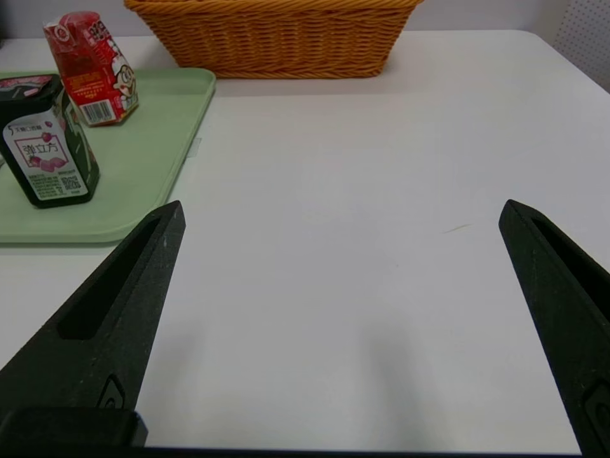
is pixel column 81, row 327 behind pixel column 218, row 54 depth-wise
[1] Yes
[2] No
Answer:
2
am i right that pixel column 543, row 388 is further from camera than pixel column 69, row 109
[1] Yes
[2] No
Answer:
2
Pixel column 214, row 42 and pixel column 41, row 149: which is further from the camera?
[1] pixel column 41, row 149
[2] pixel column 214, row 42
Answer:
2
